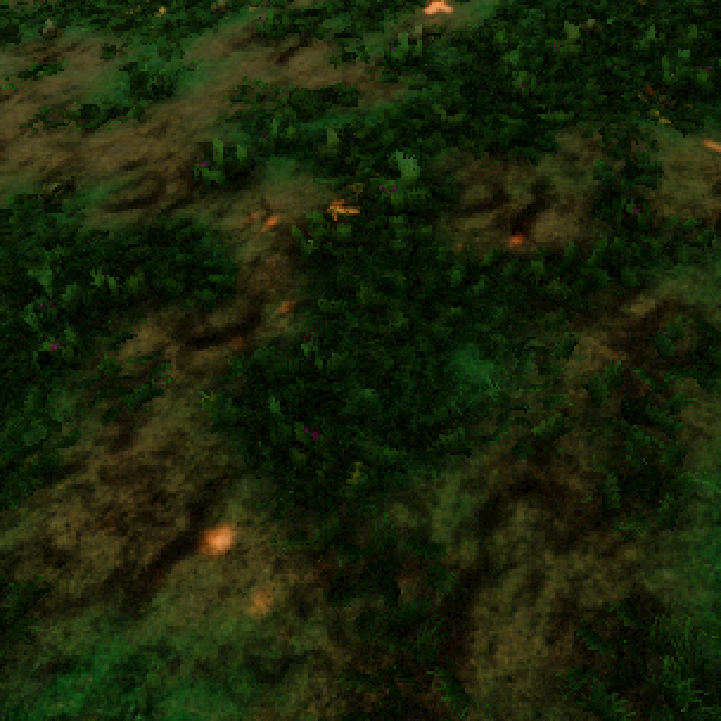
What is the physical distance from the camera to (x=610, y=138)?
28.3 ft

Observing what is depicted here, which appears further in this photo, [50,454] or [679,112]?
[679,112]

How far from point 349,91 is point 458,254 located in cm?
416

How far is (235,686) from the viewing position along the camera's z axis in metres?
5.22

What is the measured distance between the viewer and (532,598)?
5.15m

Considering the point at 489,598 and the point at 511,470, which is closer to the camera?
the point at 489,598

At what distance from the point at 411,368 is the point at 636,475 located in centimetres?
208

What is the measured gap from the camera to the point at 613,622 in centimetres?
489

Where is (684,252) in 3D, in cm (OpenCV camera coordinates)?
(314, -103, 693)

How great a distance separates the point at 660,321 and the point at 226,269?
4405 millimetres

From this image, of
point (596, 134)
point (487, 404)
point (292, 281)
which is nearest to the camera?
point (487, 404)

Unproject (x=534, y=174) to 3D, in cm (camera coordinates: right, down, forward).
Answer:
(204, -217, 848)

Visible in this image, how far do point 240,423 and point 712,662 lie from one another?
3.89 metres

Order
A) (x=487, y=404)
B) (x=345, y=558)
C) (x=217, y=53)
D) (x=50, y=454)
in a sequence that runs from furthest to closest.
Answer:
(x=217, y=53)
(x=50, y=454)
(x=487, y=404)
(x=345, y=558)

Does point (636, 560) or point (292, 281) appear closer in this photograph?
point (636, 560)

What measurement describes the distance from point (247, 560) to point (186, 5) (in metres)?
11.5

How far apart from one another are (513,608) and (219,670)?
1835 millimetres

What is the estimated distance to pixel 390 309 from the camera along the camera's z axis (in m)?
7.32

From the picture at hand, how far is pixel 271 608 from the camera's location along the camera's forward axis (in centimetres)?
552

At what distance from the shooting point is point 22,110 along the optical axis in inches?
469

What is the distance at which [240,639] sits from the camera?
5423 mm

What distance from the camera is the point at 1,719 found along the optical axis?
17.8ft

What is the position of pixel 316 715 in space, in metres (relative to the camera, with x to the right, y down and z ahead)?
(-0.19, 1.98, 4.99)
